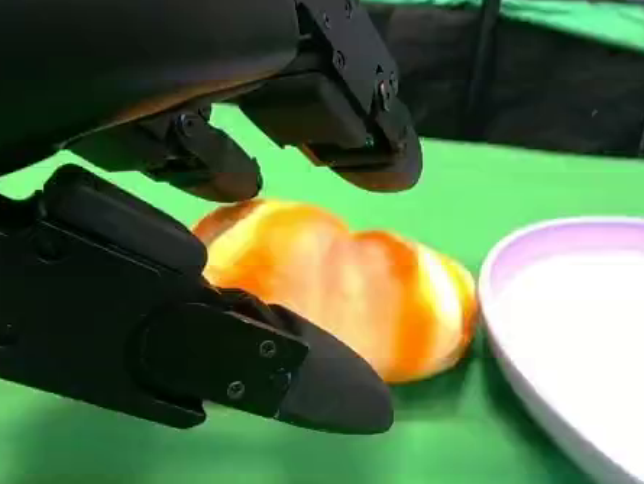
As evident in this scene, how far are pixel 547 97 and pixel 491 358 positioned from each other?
0.668 metres

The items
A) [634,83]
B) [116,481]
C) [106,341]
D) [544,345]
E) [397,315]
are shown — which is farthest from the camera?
[634,83]

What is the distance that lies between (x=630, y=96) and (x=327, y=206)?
1.984 ft

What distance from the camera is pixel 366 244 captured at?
169 mm

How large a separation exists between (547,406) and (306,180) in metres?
0.238

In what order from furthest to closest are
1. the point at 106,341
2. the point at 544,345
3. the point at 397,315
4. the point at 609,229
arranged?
1. the point at 609,229
2. the point at 544,345
3. the point at 397,315
4. the point at 106,341

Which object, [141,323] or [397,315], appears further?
[397,315]

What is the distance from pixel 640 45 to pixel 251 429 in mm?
756

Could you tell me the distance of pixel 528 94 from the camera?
78.0 cm

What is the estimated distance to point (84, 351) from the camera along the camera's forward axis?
85 mm

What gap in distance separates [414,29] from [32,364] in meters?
0.773

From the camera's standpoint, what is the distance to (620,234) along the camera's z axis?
0.863ft

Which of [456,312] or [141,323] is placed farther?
[456,312]

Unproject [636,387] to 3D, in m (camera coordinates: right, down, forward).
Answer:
(0.104, 0.048, 0.191)

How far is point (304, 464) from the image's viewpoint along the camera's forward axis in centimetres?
15.3

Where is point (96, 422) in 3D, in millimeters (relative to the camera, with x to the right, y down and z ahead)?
(-63, 51, 160)

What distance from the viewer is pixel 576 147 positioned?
2.604 feet

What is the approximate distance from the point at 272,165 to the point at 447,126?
504 mm

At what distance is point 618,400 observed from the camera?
18.4cm

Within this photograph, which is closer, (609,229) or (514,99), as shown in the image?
(609,229)

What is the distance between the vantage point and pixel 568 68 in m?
0.749

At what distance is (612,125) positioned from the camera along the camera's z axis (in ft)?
2.515

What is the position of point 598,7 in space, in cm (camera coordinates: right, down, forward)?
(39.7, -33.8, 80.9)
